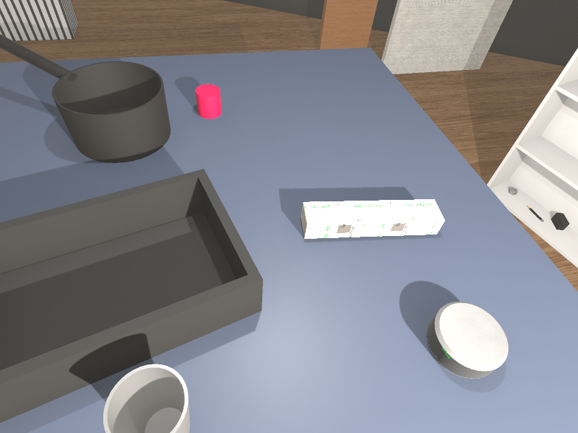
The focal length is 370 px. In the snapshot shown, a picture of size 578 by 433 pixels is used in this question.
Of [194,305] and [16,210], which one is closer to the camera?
[194,305]

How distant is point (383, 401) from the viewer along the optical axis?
0.407 m

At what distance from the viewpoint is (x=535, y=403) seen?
419mm

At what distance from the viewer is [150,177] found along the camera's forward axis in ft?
1.996

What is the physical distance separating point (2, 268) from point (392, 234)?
0.531 metres

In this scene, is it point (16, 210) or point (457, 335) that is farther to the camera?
point (16, 210)

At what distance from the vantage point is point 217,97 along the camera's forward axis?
70.6 centimetres

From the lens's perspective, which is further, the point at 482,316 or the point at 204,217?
the point at 204,217

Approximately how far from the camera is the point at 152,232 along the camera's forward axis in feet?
1.745

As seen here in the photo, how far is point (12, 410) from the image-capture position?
14.23 inches

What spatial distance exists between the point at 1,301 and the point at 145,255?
0.170m

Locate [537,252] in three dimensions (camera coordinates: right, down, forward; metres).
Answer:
(0.382, 0.056, 0.566)

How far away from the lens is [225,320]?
438mm

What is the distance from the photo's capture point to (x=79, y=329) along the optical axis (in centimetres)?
43.1

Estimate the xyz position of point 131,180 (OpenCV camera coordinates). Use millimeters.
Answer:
(-257, -58, 600)

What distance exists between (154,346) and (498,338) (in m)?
0.392

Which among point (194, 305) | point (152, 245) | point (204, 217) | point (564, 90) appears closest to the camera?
point (194, 305)

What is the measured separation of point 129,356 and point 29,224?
204mm

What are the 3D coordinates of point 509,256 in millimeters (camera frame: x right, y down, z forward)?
(333, 61, 557)

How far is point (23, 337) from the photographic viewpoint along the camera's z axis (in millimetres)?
420

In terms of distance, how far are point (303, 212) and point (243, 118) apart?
0.958 ft

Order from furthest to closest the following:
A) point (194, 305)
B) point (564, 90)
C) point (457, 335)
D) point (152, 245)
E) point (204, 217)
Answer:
point (564, 90) → point (204, 217) → point (152, 245) → point (457, 335) → point (194, 305)

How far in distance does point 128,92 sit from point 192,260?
1.304 ft
